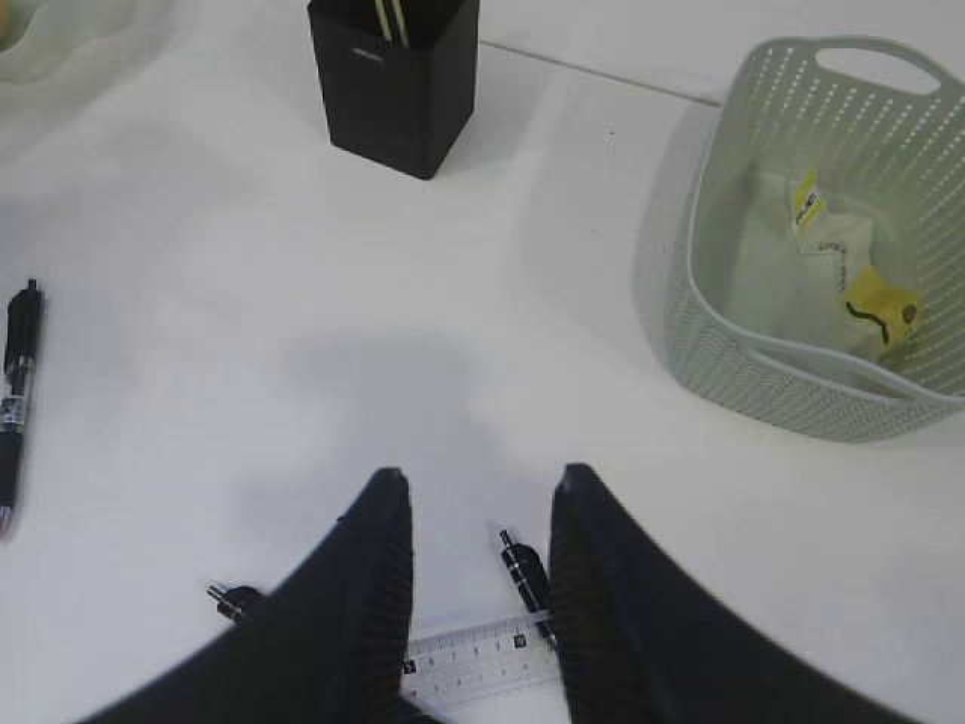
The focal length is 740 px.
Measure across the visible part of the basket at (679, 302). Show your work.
Real size ≈ 22.7 cm
Edges: (814, 38), (814, 436)
Size in pixels = 436 - 38 = 398 px
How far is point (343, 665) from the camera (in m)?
0.067
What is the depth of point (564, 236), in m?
0.460
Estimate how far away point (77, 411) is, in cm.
38.9
